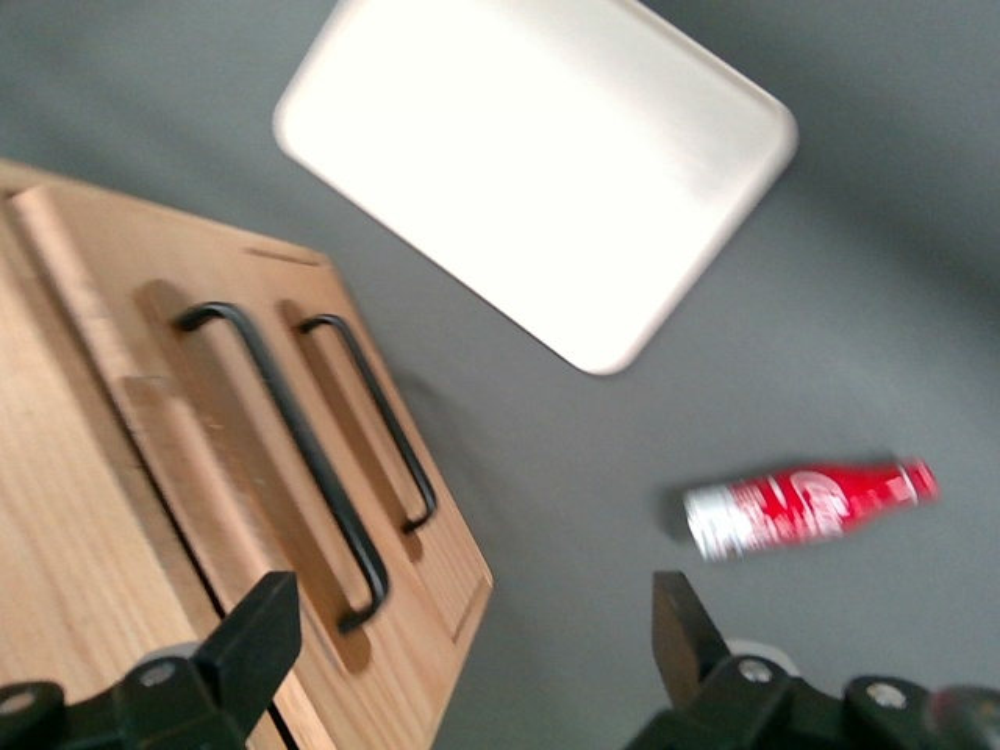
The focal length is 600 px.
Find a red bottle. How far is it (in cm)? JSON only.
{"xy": [805, 503], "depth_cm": 48.3}
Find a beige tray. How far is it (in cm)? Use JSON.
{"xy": [532, 157], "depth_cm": 51.1}
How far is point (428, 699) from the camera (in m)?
0.316
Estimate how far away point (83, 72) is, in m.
0.560
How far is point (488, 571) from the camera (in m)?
0.543
